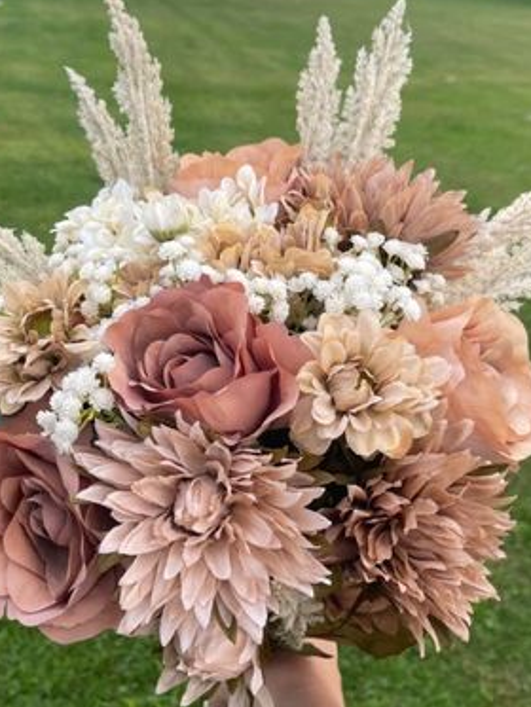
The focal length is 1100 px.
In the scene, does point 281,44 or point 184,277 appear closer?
point 184,277

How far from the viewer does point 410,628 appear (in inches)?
49.1

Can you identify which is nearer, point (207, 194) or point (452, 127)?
point (207, 194)

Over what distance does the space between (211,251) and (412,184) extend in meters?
0.29

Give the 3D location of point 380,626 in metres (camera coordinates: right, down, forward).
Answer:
(0.13, 0.31, 1.27)

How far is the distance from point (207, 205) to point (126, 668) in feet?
8.23

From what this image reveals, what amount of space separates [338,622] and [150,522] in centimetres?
31

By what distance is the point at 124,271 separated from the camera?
1.29 meters

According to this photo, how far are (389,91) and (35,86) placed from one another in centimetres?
1249

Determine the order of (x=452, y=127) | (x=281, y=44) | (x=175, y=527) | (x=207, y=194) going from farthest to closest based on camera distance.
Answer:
(x=281, y=44) → (x=452, y=127) → (x=207, y=194) → (x=175, y=527)

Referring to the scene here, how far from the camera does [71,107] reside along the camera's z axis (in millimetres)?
11921

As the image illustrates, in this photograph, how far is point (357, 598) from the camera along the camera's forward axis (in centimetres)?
125

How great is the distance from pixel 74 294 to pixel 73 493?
23 centimetres

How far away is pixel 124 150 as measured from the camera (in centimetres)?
148

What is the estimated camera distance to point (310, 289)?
4.11 feet

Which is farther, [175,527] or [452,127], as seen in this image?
[452,127]

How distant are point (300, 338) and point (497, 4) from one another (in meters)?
30.7

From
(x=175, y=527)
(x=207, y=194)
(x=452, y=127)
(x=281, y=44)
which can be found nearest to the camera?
(x=175, y=527)

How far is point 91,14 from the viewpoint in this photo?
830 inches

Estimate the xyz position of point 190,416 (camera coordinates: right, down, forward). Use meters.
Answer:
(-0.08, 0.06, 1.11)

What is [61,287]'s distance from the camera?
126 cm

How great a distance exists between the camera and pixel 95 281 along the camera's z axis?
1.26 meters

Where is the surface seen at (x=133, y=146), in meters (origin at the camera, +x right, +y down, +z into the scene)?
(-0.18, -0.28, 1.48)
